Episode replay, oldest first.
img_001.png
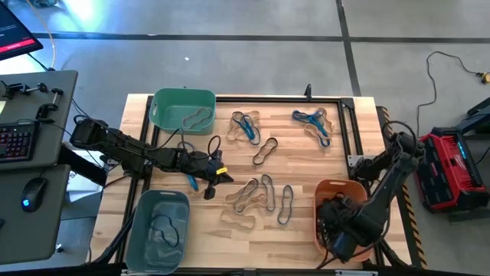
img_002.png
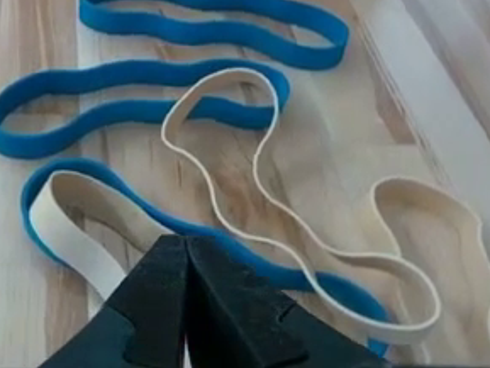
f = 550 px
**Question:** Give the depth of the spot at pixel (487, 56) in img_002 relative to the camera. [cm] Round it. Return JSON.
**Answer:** {"estimate_cm": 37}

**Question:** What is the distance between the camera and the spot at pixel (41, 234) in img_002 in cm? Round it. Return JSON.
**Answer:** {"estimate_cm": 20}

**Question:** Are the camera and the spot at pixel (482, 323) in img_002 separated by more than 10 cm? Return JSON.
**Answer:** {"estimate": true}

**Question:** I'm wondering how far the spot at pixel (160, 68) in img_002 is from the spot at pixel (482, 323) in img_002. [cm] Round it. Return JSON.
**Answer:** {"estimate_cm": 19}

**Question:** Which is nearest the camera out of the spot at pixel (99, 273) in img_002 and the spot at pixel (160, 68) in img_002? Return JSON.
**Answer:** {"estimate": "spot at pixel (99, 273) in img_002"}

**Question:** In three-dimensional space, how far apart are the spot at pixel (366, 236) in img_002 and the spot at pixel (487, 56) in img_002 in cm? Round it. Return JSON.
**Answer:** {"estimate_cm": 18}

